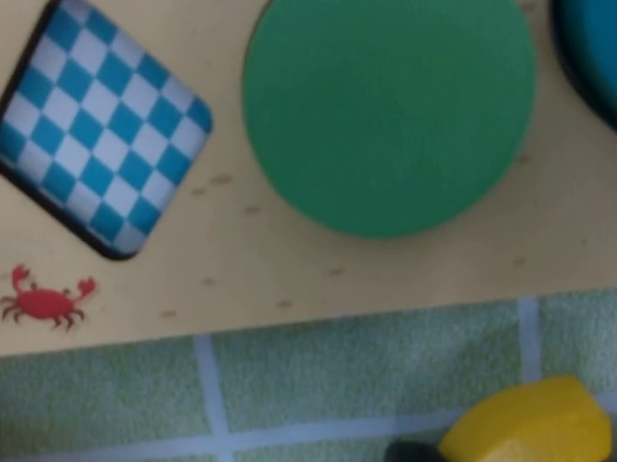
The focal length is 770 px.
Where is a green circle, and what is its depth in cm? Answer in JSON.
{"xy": [388, 102], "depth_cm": 9.4}
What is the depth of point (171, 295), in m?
0.114
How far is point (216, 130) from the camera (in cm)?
10.5
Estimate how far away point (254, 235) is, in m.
0.109
